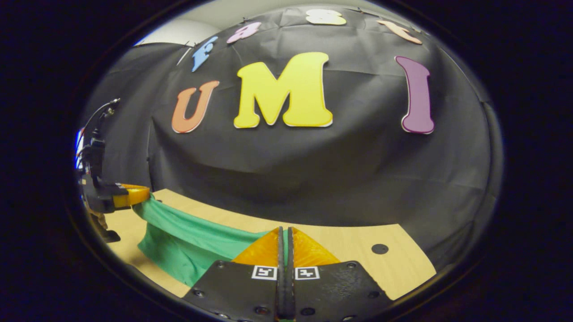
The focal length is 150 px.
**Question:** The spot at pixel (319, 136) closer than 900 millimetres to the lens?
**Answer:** Yep

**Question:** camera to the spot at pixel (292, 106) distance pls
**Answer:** 406 millimetres

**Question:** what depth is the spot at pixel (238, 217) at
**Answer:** 476 millimetres

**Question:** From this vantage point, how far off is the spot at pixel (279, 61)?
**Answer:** 393 millimetres

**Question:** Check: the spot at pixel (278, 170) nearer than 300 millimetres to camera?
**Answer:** Nope

